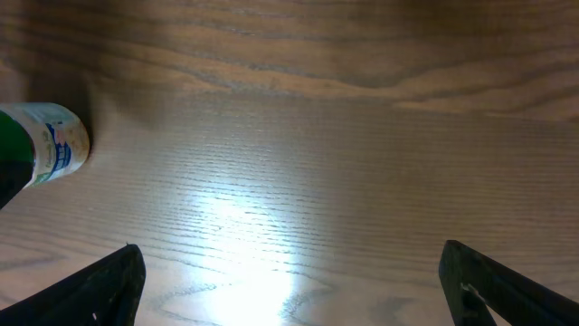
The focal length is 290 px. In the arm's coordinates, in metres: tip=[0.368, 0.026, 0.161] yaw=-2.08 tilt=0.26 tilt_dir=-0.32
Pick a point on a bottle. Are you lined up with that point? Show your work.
Bottle: pixel (45, 144)
Spot straight below the gripper: (297, 168)
Gap right in the picture ~ -0.186 m
Gap up in the picture ~ 0.026 m
Picture right, in the arm's axes = (cos(yaw), sin(yaw)) = (cos(-2.08), sin(-2.08)) = (-0.487, -0.873)
Picture up, in the arm's axes = (-sin(yaw), cos(yaw)) = (0.873, -0.487)
Move = gap right * picture right + gap up * picture up = -0.186 * (-0.487, -0.873) + 0.026 * (0.873, -0.487) = (0.113, 0.150) m
New position = tip + move = (0.368, 0.026) + (0.113, 0.150) = (0.481, 0.176) m
Distance to move = sqrt(0.113**2 + 0.150**2) = 0.188 m
Lined up (within 0.02 m)? 0.188 >= 0.02, so no
